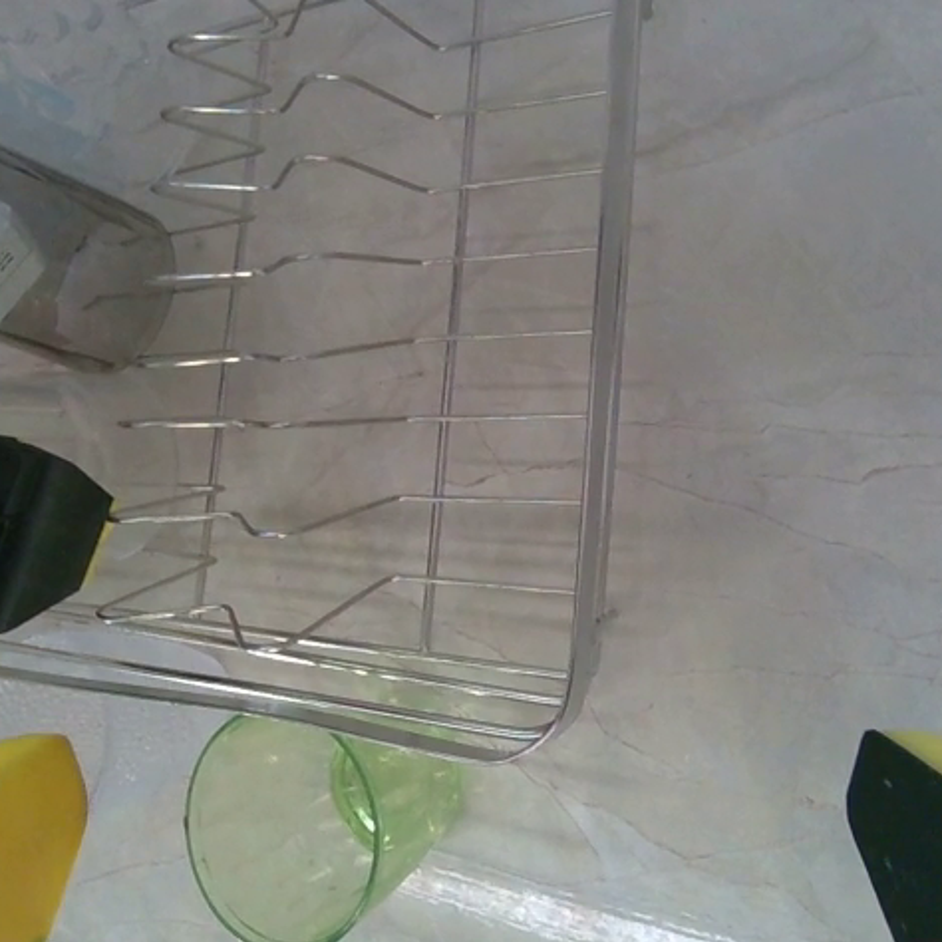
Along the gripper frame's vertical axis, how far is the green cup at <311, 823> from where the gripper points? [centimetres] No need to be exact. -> The gripper should go 20 cm down.
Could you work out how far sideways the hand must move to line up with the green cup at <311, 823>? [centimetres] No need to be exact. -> 6 cm to the left.
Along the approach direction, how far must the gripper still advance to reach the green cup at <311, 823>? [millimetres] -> 158 mm or so.
